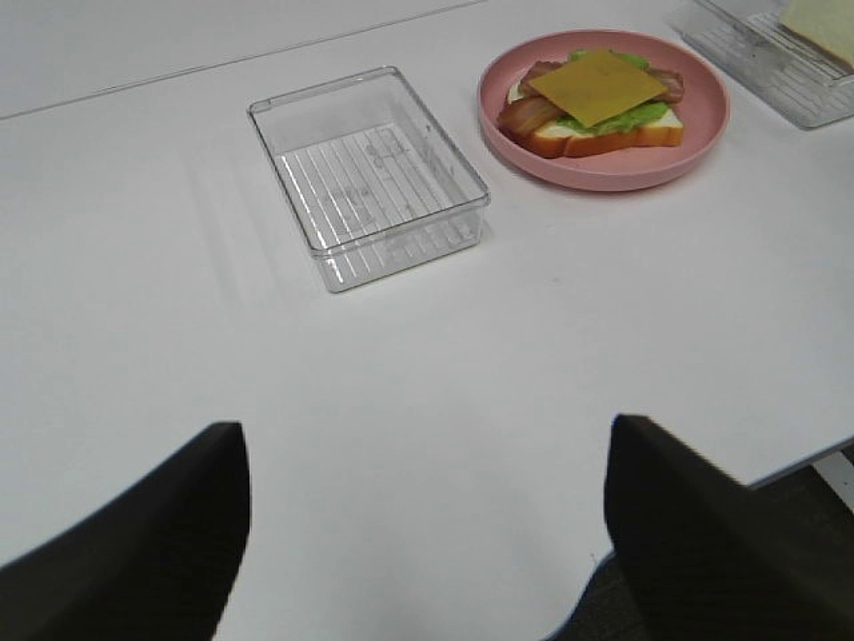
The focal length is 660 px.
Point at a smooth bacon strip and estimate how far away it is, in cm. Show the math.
Location: (523, 116)
Edges: (502, 130), (547, 101)
Apparent span = √((547 - 502)² + (130 - 101)²) = 54 px
Real span ≈ 4.4 cm
Distance = focal length × real span / apparent span = 660 × 4.4 / 54 = 53.8 cm
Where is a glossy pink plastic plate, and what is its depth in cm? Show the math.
Location: (638, 167)
Edges: (479, 110), (729, 110)
Apparent span = 729 - 479 = 250 px
Real span ≈ 20.3 cm
Distance = focal length × real span / apparent span = 660 × 20.3 / 250 = 53.6 cm
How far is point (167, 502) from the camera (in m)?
0.088
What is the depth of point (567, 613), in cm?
33.0
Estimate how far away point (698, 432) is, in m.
0.390
